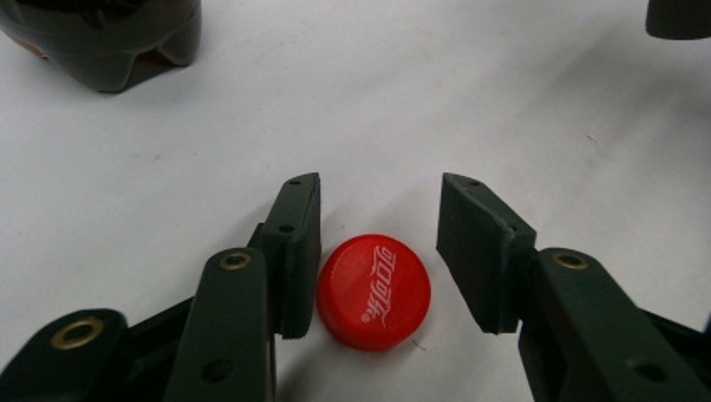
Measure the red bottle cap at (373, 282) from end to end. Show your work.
Actual span ≈ 3.0 cm
Opposite edges: (373, 235), (373, 350)
Span in the image = 350 - 235 = 115 px
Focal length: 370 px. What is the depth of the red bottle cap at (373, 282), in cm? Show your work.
Depth = focal length · actual span / span in the image = 370 · 3.0 / 115 = 9.7 cm
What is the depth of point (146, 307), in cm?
9.4
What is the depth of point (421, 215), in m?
0.122
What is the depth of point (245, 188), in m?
0.115
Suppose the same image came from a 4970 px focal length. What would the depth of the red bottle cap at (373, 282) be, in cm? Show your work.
Depth = focal length · actual span / span in the image = 4970 · 3.0 / 115 = 129.7 cm
